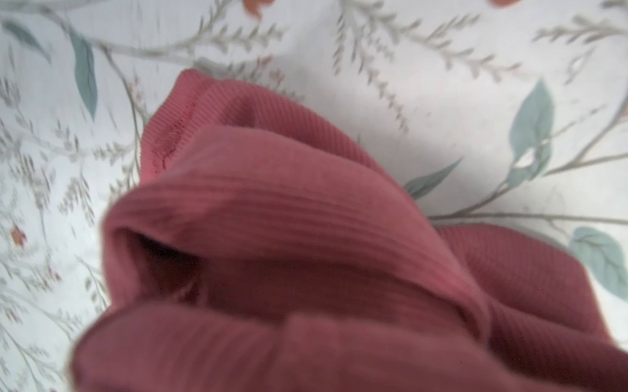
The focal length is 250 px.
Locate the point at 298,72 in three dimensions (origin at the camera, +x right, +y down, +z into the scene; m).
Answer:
(-0.006, -0.043, 0.095)

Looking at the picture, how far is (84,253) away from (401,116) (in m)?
0.179

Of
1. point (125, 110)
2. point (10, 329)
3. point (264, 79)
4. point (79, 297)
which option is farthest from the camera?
point (10, 329)

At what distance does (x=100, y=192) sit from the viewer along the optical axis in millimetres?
134

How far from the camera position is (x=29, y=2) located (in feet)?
0.430

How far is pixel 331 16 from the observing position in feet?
0.294

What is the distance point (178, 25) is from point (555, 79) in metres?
0.135

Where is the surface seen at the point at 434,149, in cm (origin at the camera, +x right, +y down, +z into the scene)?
(4.0, -1.4, 8.5)

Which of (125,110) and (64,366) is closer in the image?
(125,110)

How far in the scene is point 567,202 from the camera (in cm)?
7.6

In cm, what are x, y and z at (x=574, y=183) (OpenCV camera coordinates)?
(7.6, -0.3, 7.5)

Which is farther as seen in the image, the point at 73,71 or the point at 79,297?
the point at 79,297

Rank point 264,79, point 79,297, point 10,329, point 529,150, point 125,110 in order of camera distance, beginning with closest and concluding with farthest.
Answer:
1. point 529,150
2. point 264,79
3. point 125,110
4. point 79,297
5. point 10,329

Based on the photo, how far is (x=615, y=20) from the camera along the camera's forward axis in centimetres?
6.9

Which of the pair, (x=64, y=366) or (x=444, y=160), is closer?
(x=444, y=160)

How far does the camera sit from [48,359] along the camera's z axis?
0.549 ft

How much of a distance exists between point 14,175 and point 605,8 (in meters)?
0.274

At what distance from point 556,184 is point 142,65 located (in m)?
0.163

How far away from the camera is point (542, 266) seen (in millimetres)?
74

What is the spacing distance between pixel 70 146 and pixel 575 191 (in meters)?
0.217

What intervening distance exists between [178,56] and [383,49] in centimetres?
8.5

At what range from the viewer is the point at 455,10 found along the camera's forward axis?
7.9cm

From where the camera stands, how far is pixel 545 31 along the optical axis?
0.240 feet
